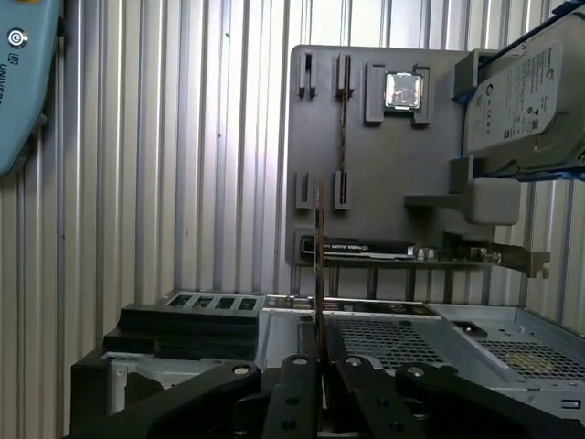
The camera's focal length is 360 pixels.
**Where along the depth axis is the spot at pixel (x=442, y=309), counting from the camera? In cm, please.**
About 36.1 cm

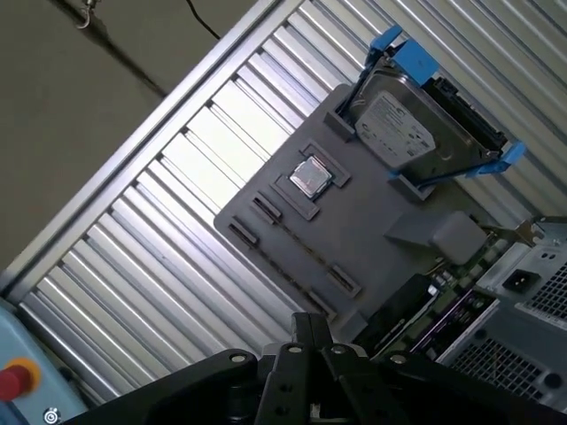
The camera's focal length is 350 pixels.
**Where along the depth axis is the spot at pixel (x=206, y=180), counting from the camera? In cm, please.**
About 37.6 cm

